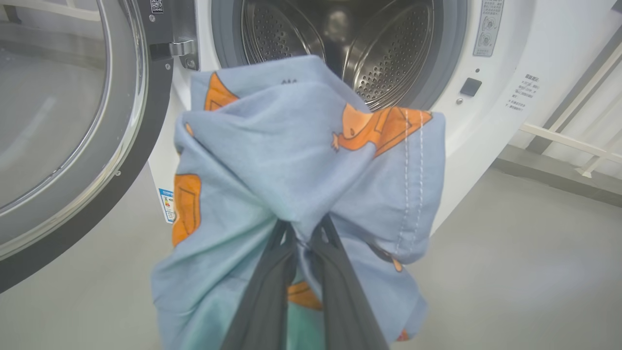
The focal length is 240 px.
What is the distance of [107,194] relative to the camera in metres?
0.289

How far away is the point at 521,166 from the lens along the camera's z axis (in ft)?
3.963

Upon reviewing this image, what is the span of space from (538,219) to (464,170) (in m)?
0.922

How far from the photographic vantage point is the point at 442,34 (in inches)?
11.58

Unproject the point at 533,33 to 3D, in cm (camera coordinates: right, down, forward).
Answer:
(26.7, -16.1, 26.4)

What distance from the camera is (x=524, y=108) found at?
31.8cm

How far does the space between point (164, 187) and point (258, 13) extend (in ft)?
1.225

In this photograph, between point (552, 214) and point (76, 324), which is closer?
point (76, 324)

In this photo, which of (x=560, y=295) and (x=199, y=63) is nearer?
(x=199, y=63)

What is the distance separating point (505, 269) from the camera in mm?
697

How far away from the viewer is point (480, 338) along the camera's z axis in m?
0.513

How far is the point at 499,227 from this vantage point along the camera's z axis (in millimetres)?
851

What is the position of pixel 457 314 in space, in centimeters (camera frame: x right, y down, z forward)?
(35.4, 34.9, 54.9)

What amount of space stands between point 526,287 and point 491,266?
103 millimetres

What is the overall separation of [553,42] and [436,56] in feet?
0.437

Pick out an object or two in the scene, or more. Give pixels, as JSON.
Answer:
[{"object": "glass bowl", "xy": [44, 112]}]

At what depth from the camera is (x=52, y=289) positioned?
0.416m
